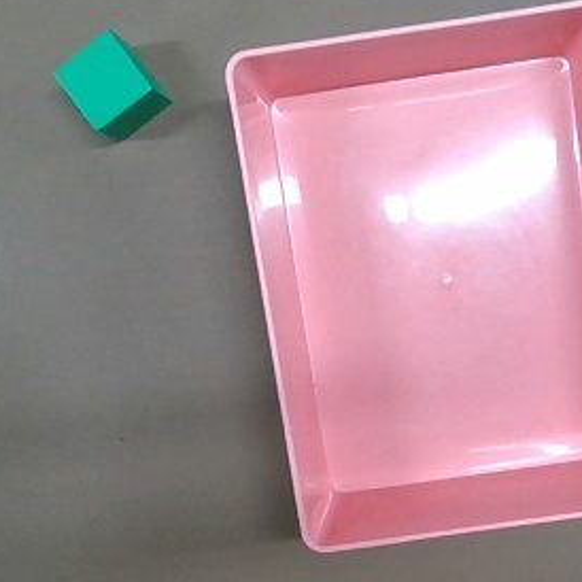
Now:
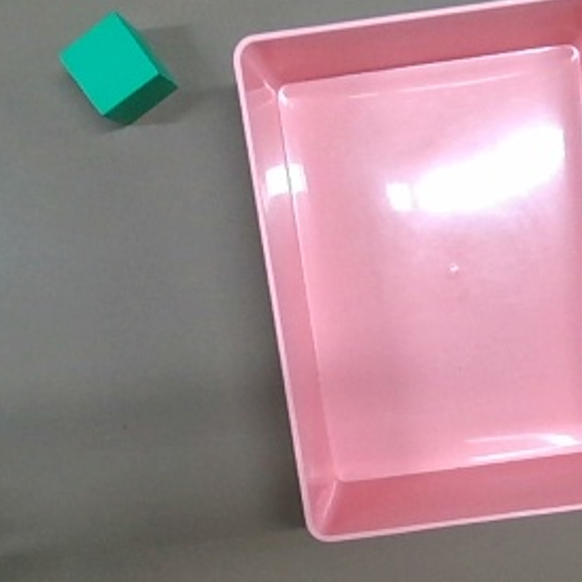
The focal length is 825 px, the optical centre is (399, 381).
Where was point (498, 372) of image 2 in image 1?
[492, 382]
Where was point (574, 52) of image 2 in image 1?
[564, 63]
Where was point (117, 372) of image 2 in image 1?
[114, 385]
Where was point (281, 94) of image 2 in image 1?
[274, 108]
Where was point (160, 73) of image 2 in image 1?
[154, 88]
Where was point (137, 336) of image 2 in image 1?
[132, 349]
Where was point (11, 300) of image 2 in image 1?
[8, 314]
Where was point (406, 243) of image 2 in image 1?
[400, 254]
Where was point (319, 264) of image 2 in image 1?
[313, 276]
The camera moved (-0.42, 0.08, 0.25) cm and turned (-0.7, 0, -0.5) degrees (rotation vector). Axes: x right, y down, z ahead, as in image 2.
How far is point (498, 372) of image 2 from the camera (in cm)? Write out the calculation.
Same point in image 1: (492, 382)
Lens distortion: small
Corrected for the turn = (492, 382) rotated by (0.7, 0, 0.5) degrees = (492, 373)
Parallax in x = 492 − 498 = -6 px, too small to triangulate
Depth ≈ 61.9 cm
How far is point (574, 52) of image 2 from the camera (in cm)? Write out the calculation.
Same point in image 1: (564, 63)
Lens distortion: small
Corrected for the turn = (564, 63) rotated by (0.7, 0, 0.5) degrees = (568, 53)
Parallax in x = 568 − 574 = -6 px, too small to triangulate
Depth ≈ 57.2 cm
